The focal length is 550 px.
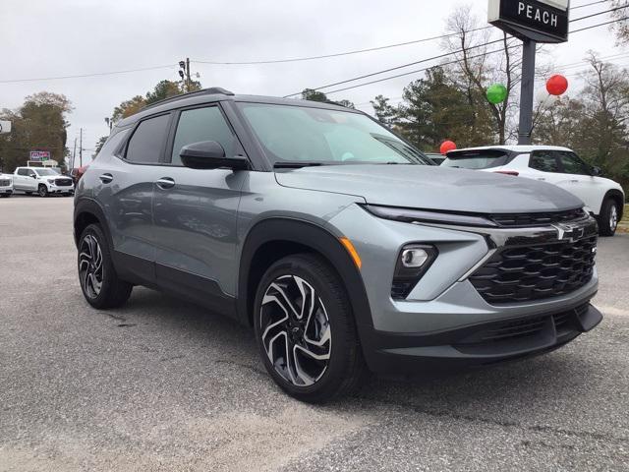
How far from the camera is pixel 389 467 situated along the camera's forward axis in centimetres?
224

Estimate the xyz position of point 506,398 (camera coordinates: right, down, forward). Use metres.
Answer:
(1.01, 0.86, 2.89)

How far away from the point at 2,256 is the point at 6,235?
2.90 meters

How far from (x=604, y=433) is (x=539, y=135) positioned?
49996 millimetres

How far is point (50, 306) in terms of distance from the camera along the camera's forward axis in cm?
498

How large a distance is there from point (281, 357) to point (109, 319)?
7.11 ft

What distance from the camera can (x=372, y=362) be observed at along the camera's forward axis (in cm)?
249

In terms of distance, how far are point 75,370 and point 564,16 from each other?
12748mm

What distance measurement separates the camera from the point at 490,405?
2.81 metres

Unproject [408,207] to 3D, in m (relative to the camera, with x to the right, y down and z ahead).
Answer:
(0.42, -0.13, 2.45)

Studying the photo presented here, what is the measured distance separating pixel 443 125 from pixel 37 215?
125ft

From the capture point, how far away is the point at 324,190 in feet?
8.96

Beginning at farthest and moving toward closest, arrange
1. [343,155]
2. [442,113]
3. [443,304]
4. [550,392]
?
[442,113]
[343,155]
[550,392]
[443,304]

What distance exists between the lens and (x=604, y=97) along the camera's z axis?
45.7 metres

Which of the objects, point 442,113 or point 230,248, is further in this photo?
point 442,113

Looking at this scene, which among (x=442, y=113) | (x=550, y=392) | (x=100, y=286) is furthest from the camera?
(x=442, y=113)

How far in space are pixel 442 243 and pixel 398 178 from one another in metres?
0.53

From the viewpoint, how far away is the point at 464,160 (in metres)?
8.82

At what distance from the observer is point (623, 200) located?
34.5 ft

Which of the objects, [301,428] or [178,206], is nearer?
[301,428]

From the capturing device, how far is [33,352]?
3.68 meters

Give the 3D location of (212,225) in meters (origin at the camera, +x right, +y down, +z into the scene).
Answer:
(-0.62, -0.06, 3.33)
